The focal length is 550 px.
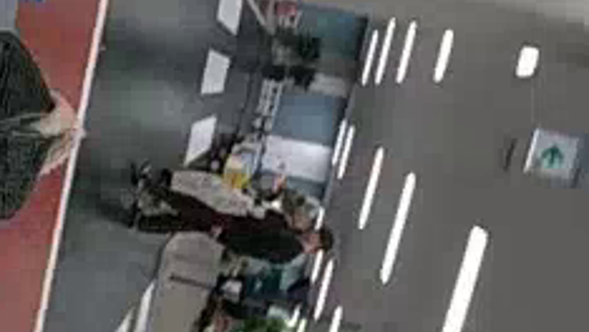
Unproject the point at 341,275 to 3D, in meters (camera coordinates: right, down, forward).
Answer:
(0.763, 1.857, 9.624)

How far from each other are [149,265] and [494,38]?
4.593 metres

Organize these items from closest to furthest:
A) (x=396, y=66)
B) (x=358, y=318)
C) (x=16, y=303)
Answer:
(x=16, y=303) → (x=358, y=318) → (x=396, y=66)

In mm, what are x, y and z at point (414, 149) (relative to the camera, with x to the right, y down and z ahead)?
(1428, -209, 6825)

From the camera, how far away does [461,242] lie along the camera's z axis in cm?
451.0

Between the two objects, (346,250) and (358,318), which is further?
(346,250)

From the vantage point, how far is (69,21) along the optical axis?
8.291 feet

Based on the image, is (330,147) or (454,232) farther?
(330,147)

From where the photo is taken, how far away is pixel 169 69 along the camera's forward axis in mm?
4746

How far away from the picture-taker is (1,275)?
2.514 metres

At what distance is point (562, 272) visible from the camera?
300.7 cm

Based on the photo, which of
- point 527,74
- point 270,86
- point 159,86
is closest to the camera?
point 527,74

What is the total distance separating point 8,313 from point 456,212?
138.77 inches

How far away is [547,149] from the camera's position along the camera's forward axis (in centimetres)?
298.2

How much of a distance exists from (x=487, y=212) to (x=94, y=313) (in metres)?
3.097

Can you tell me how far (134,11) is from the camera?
346.1cm

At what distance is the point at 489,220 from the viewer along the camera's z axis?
4090 millimetres

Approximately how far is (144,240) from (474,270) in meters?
3.093

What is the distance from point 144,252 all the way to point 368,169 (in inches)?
191.97

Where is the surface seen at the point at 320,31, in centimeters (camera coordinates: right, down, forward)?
(68.7, -362.2, 1459.7)

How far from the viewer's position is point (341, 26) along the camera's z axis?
47.790 feet

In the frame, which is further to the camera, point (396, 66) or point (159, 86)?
point (396, 66)

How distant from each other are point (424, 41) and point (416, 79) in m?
0.559
